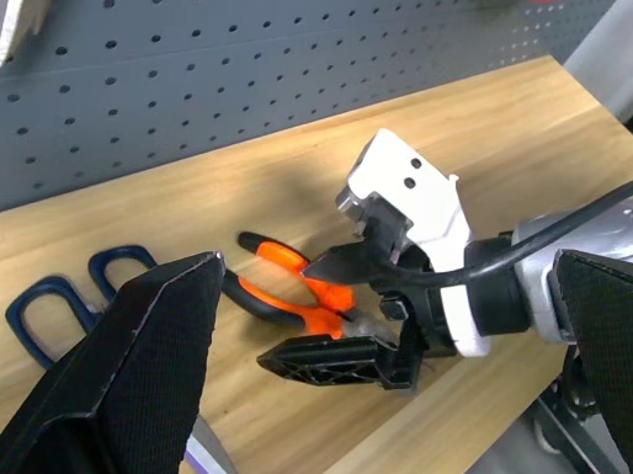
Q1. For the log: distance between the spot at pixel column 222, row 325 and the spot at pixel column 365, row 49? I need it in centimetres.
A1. ~26.1 centimetres

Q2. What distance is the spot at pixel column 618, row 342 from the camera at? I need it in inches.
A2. About 3.1 inches.

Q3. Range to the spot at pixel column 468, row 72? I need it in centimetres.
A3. Estimated at 53.3 centimetres.

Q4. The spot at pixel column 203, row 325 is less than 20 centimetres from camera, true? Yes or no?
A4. Yes.

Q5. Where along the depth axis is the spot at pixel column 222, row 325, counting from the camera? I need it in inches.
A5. Estimated at 12.2 inches.

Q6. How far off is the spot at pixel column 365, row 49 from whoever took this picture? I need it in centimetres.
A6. Estimated at 41.1 centimetres.

